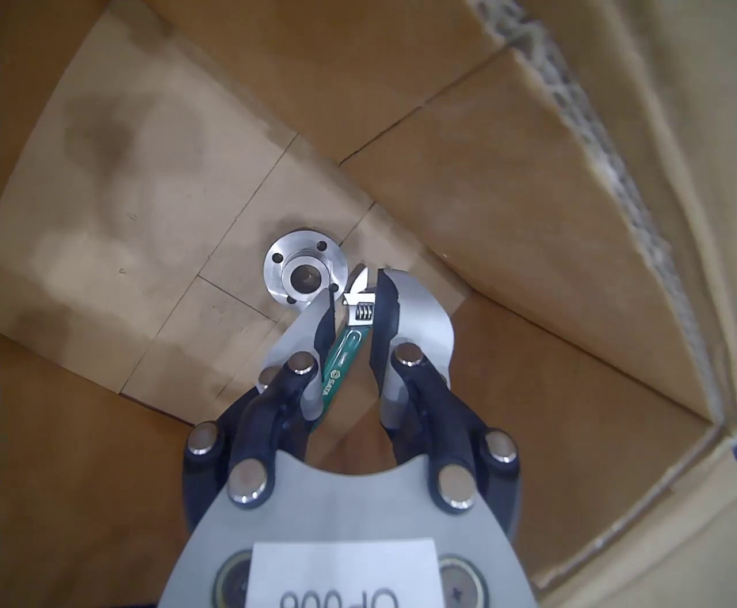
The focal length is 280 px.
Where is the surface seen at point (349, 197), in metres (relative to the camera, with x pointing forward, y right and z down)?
(0.182, -0.006, -0.065)

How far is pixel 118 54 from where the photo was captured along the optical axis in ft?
0.430

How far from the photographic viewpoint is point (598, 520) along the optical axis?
9.6 cm

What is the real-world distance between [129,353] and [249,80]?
189 millimetres

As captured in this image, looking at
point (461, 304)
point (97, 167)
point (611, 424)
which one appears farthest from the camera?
point (461, 304)

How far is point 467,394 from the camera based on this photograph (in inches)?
6.94

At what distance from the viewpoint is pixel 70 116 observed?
0.444ft

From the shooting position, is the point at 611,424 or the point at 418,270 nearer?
the point at 611,424

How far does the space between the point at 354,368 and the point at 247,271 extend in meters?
0.113

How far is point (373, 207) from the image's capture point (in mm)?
187

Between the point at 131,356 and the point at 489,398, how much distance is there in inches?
9.45

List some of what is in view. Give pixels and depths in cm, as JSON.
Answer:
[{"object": "small adjustable wrench", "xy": [345, 348], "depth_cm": 20.5}, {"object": "round steel flange", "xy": [306, 273], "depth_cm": 18.2}]

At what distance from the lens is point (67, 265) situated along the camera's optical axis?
160 mm

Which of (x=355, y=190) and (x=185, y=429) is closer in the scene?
(x=355, y=190)

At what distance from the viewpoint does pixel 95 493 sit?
143mm

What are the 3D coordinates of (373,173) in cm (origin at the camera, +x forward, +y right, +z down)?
(12.8, 0.7, -5.7)

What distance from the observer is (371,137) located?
3.66 inches

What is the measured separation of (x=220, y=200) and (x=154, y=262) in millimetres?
58
